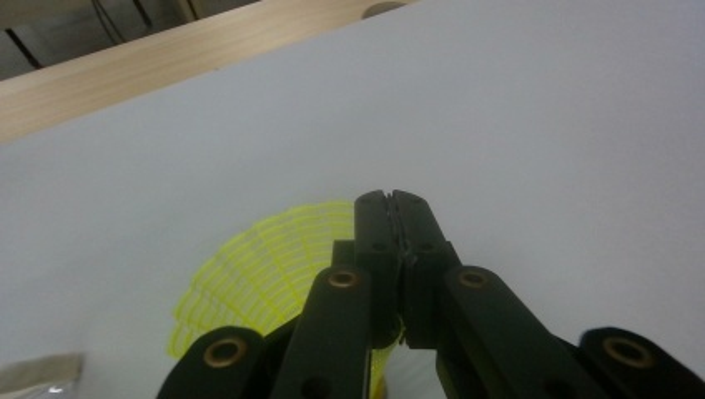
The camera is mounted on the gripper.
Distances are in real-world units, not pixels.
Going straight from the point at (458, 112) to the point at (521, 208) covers 7.2 cm.
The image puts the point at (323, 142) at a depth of 21.1 cm.
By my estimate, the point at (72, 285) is 16.8 cm from the camera.
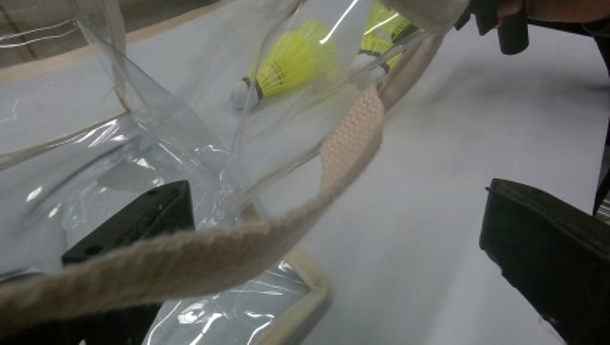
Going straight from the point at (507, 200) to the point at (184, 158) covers 21.9 cm.
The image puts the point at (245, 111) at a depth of 28.1 cm.
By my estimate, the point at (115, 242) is 6.1 cm from the camera.
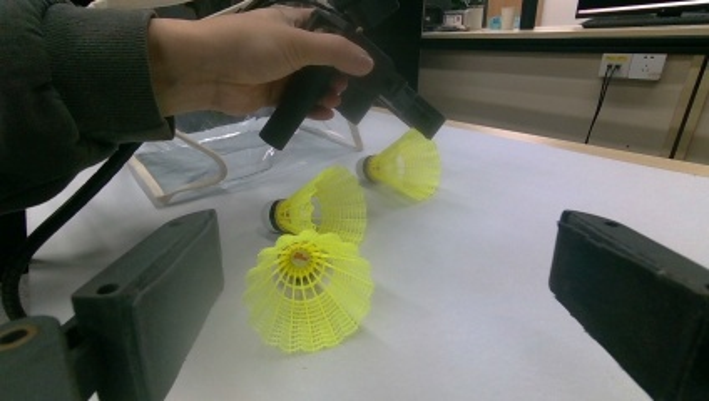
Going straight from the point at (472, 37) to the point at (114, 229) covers 169.4 cm.
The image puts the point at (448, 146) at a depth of 46.2 cm.
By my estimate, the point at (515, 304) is 20.9 cm from the camera.
